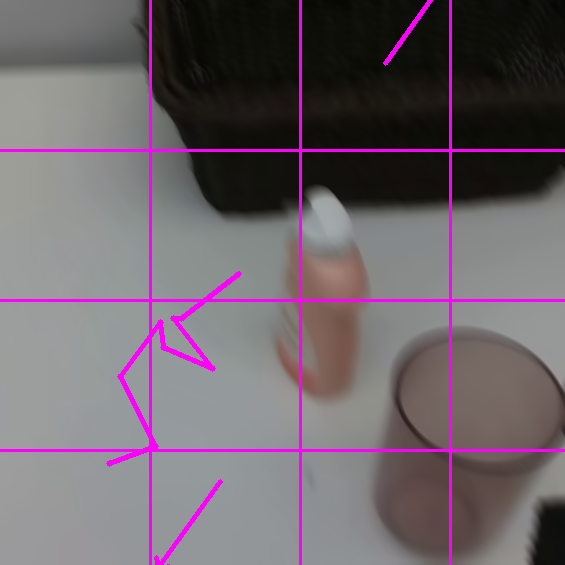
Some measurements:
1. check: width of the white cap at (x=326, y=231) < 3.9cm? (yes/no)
Yes.
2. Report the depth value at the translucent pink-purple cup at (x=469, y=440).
Approx. 40.5cm.
